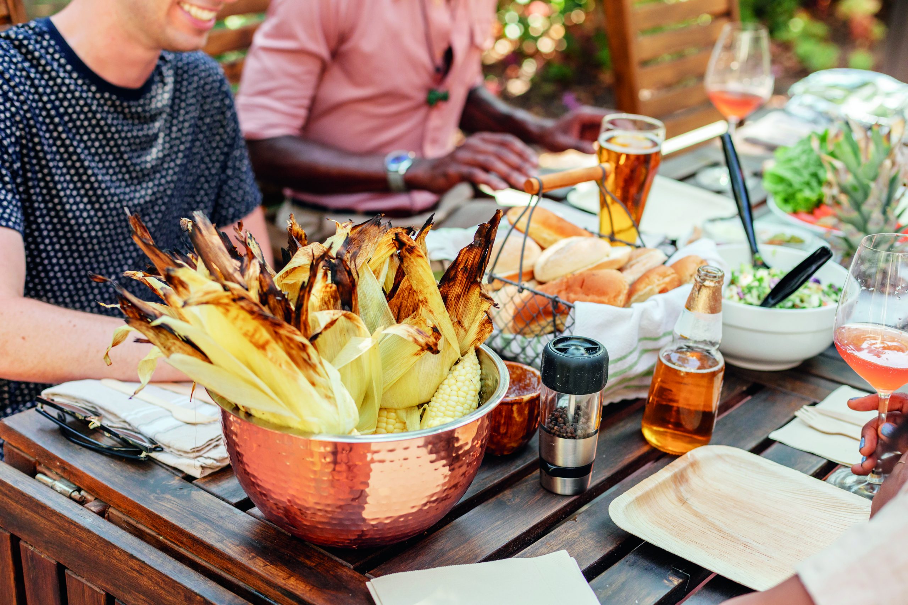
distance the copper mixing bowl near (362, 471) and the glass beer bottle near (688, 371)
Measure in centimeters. I'd say 37.5 centimeters.
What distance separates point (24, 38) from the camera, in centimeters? About 145.9 centimeters from the camera.
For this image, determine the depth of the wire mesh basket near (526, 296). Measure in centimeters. About 130.2 centimeters.
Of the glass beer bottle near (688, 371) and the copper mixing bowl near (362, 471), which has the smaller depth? That would be the copper mixing bowl.
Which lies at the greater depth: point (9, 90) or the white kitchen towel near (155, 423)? I think point (9, 90).
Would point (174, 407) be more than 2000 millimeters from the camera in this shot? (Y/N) N
